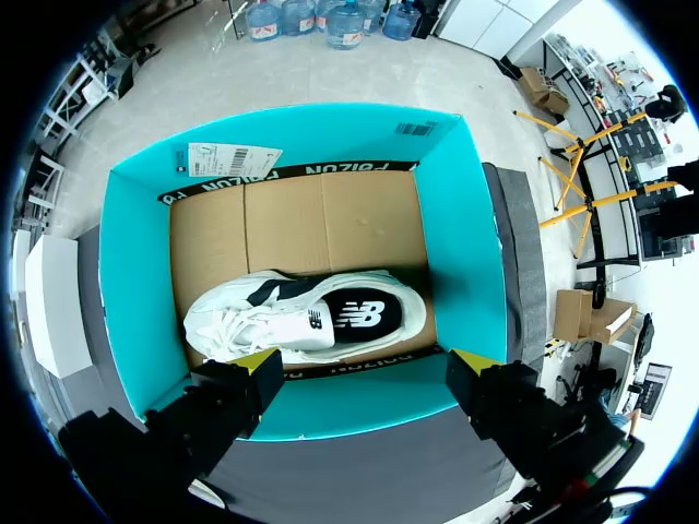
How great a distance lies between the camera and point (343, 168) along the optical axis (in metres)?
0.30

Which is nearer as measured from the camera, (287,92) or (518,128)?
(287,92)

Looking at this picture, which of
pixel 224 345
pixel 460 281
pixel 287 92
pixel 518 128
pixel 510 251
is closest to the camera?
pixel 224 345

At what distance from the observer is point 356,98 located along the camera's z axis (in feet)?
3.75

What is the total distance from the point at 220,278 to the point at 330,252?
0.538ft

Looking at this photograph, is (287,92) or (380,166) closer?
(380,166)

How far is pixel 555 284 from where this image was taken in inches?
53.30

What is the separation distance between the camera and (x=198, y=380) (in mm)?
58

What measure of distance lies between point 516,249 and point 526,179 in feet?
0.60

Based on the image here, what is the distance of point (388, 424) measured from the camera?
0.16 m

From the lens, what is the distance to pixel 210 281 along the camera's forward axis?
0.893ft

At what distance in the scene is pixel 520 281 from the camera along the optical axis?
37.5cm

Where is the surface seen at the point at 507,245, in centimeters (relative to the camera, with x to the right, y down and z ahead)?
(26.3, -4.4, 36.9)

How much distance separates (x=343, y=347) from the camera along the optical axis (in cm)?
22.7

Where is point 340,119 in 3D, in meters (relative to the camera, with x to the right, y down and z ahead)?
(-0.025, -0.141, 0.184)

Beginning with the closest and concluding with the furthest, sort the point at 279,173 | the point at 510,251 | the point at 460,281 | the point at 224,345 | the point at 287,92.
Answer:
the point at 224,345 < the point at 460,281 < the point at 279,173 < the point at 510,251 < the point at 287,92

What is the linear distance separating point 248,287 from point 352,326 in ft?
0.42

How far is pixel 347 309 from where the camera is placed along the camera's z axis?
10.11 inches

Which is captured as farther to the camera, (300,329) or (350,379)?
(350,379)

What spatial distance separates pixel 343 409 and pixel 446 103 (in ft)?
5.92

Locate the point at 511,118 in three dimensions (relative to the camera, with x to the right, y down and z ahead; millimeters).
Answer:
(1275, -1317, 1385)

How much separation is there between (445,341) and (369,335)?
0.12 meters

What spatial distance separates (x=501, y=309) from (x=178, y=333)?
419mm
